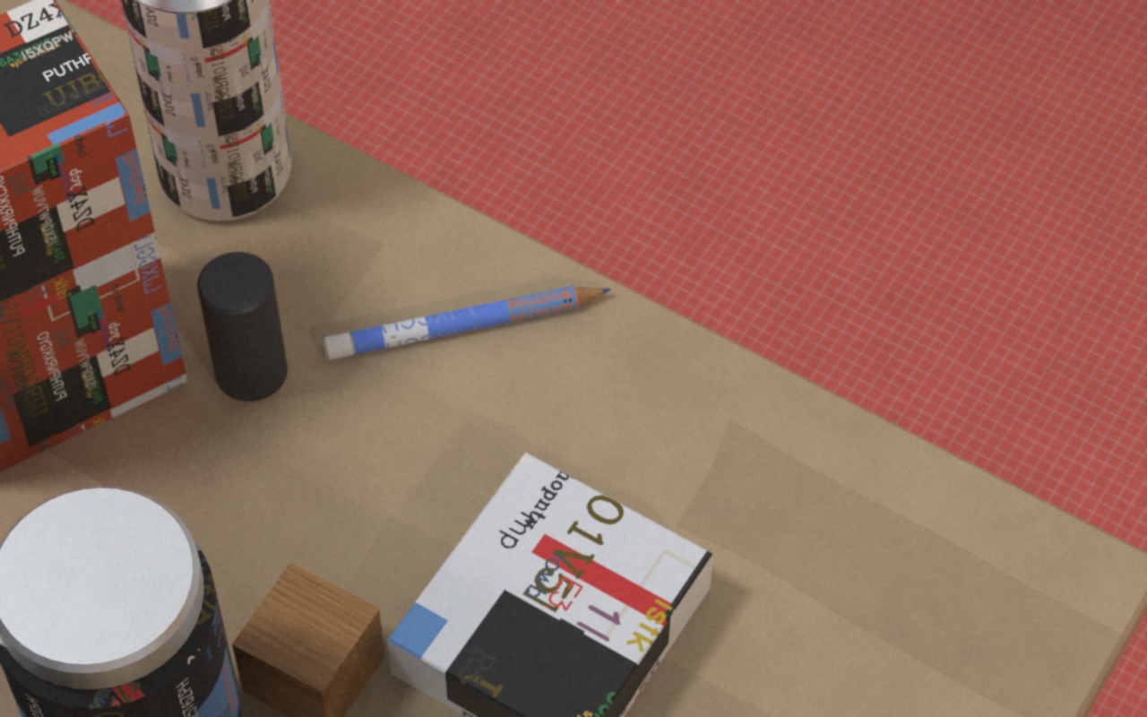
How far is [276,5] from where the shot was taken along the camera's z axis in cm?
223.5

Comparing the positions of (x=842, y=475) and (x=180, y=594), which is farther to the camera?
(x=842, y=475)

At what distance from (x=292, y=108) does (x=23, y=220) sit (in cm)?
129.6

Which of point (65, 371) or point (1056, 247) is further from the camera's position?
point (1056, 247)

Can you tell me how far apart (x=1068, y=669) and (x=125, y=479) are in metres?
0.351

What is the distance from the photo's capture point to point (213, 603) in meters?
0.834

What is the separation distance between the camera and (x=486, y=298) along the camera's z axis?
1038 millimetres

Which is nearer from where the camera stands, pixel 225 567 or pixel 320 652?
pixel 320 652

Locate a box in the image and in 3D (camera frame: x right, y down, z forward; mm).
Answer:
[550,604], at (-8, 86, 934)

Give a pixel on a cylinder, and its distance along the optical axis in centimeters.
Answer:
(243, 325), 96.7 centimeters

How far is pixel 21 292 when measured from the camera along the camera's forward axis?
91.9 centimetres

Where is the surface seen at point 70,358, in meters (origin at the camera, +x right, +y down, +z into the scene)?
(-0.181, 0.000, 0.964)

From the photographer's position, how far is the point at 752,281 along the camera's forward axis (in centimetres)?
208.5

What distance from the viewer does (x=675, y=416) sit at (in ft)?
3.311

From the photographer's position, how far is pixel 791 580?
97.1 cm

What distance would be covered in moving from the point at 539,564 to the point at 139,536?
171 millimetres

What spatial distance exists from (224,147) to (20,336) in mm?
122

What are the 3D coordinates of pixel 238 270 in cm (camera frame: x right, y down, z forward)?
(-12.1, -3.2, 97.0)

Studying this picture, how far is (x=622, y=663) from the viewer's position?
0.922m
